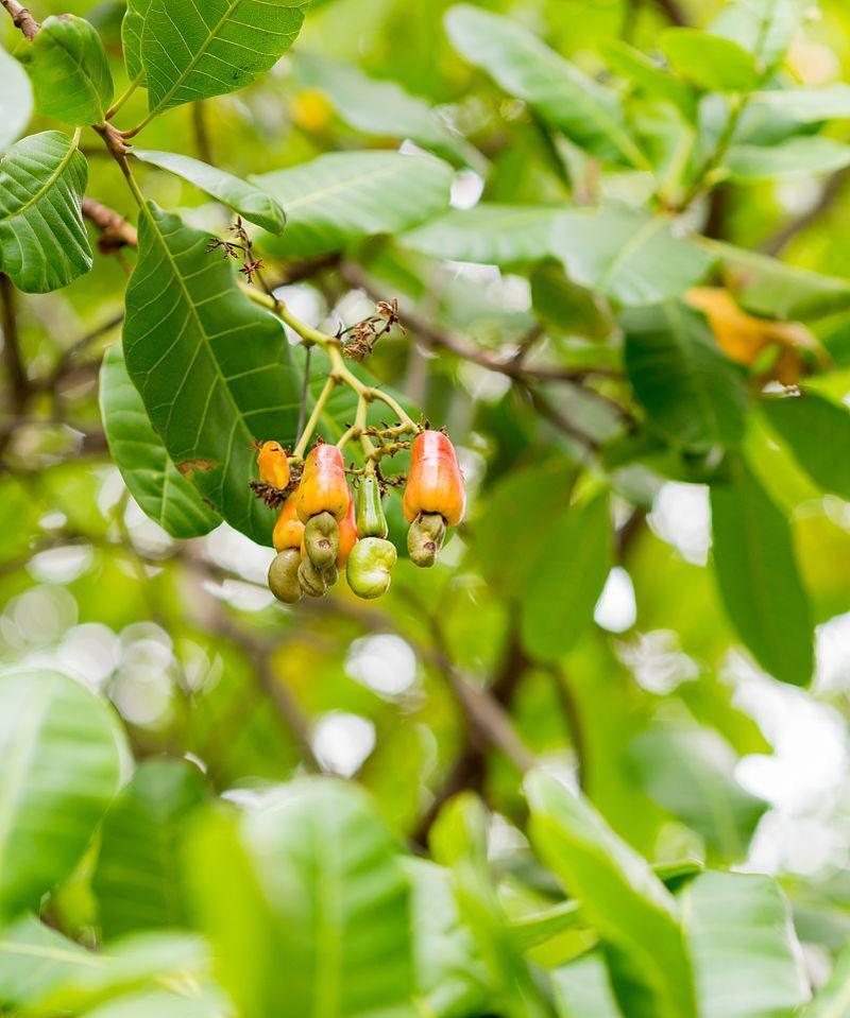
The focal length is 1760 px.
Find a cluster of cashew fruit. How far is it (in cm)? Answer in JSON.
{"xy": [361, 525], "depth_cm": 79.8}
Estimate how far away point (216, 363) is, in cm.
86.8
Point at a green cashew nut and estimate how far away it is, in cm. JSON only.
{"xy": [371, 567], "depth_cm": 77.7}
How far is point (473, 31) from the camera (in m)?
1.18
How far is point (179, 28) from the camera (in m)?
0.80
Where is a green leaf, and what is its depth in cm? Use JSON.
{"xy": [207, 367], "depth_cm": 86.6}
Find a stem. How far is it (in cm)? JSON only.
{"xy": [315, 417], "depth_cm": 84.3}
